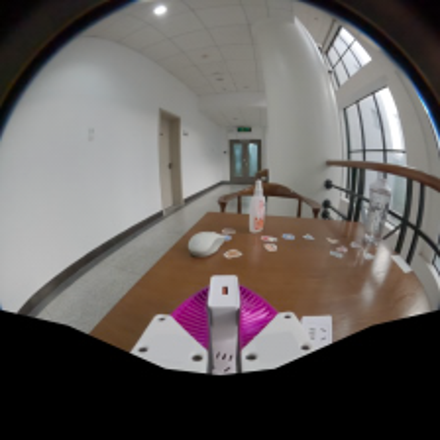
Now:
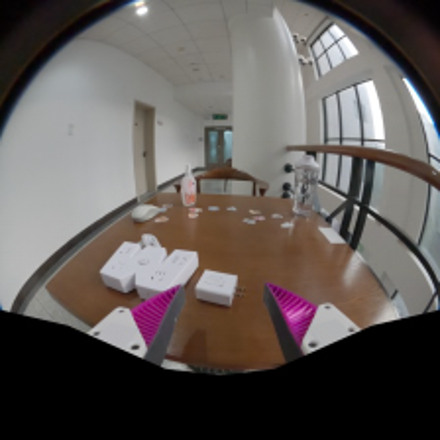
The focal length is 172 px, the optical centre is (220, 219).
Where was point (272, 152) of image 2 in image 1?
[312, 167]
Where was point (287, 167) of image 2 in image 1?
[327, 183]
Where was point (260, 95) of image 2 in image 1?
[297, 105]
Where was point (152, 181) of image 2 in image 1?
[178, 194]
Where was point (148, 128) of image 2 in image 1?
[173, 139]
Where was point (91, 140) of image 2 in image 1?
[114, 148]
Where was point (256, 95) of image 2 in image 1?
[292, 105]
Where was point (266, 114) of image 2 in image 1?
[304, 127]
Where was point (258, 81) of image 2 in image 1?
[293, 91]
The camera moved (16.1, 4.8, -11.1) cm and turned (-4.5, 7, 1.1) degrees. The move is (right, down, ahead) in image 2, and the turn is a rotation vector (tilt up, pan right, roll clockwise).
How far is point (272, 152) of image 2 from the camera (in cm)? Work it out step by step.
In image 1: (312, 167)
Lens distortion: too large to triangulate
Depth ≈ 149.4 cm
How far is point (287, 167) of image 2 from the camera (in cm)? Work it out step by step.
In image 1: (327, 183)
Lens distortion: too large to triangulate
Depth ≈ 149.0 cm
